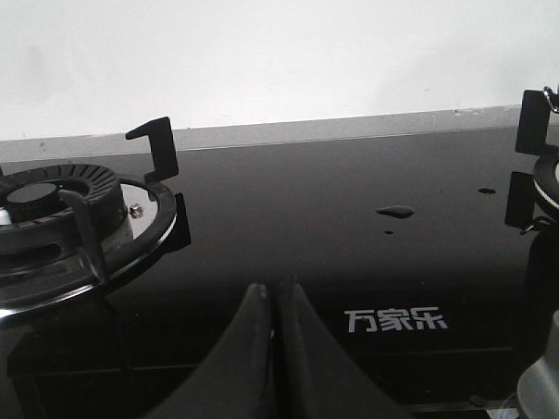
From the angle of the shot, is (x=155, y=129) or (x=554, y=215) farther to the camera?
(x=155, y=129)

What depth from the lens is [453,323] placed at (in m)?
0.221

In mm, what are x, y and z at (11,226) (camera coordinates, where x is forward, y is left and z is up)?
(264, 154, -9)

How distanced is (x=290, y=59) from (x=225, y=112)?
0.321ft

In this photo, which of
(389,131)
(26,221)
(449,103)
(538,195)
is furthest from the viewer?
(449,103)

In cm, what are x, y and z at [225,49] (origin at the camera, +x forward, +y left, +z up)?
(50.7, 6.1, 18.0)

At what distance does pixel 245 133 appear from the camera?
0.515 meters

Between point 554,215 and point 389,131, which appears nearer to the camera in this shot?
point 554,215

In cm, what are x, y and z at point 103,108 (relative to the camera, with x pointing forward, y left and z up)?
(53.5, 20.8, 11.9)

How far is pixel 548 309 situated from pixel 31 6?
54.3 centimetres

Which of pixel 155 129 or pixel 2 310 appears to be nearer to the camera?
pixel 2 310

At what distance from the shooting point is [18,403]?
0.651 feet

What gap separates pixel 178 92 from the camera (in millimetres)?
527

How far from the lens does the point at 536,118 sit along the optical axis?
341 millimetres

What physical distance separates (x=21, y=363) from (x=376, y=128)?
397 millimetres

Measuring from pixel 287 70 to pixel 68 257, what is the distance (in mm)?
338

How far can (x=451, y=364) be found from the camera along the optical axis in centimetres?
19.9

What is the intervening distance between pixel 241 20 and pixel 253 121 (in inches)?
4.50

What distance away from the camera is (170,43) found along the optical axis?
19.78 inches

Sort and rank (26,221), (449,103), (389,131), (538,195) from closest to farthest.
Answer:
(26,221), (538,195), (389,131), (449,103)

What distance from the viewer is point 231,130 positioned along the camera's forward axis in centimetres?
52.9

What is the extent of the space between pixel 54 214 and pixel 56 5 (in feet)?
0.996

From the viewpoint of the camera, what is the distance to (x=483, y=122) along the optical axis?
492 mm
